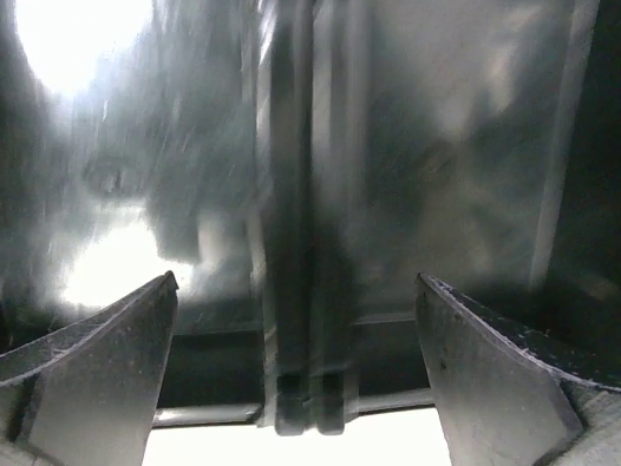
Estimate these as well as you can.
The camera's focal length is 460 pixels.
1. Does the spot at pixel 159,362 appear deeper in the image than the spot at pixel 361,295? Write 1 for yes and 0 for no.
0
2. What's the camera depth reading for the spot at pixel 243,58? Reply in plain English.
It's about 15.7cm away.
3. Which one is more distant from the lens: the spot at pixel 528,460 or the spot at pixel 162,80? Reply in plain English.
It would be the spot at pixel 162,80.
